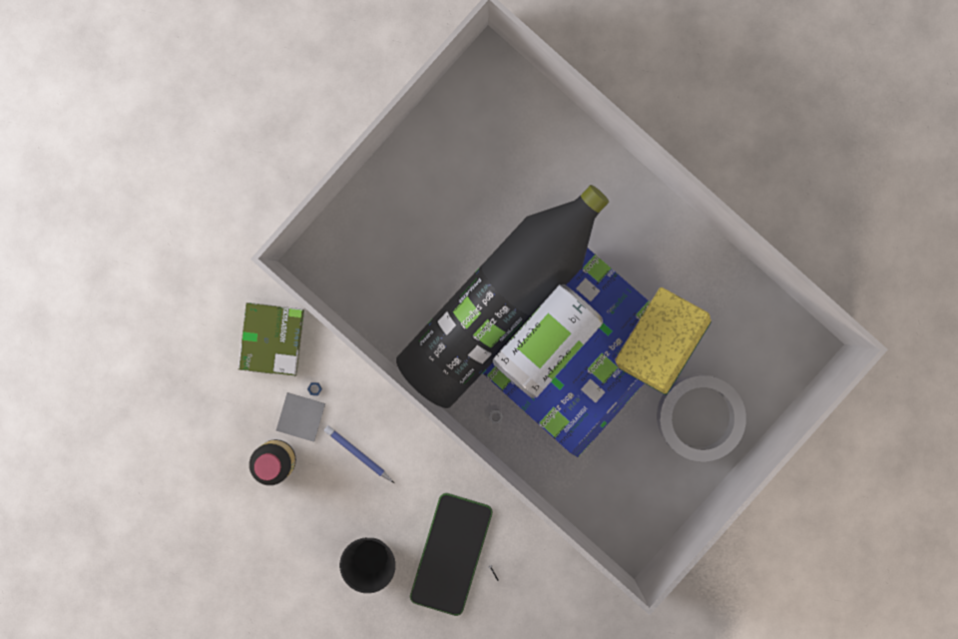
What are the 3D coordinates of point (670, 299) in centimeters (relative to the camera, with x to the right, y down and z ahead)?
(22.3, -2.4, 229.2)

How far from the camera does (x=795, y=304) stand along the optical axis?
2416 mm

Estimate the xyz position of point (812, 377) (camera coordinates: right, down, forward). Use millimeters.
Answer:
(411, 72, 2418)

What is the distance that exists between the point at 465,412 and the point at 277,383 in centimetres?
23.4

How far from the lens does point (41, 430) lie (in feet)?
7.944

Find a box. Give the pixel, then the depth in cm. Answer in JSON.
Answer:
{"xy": [270, 339], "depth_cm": 239.1}

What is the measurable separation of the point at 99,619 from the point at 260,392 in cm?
34.4

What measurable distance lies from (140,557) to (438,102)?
2.200 ft

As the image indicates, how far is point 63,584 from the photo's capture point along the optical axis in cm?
242.5

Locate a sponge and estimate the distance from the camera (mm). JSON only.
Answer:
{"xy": [663, 340], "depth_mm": 2280}

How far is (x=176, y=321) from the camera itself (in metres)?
2.419

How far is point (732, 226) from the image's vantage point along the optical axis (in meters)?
2.261

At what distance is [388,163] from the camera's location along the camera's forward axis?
7.916ft

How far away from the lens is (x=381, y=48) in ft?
7.917

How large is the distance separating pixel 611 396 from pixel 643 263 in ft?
0.635

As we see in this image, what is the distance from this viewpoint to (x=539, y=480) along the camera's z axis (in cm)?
242.0
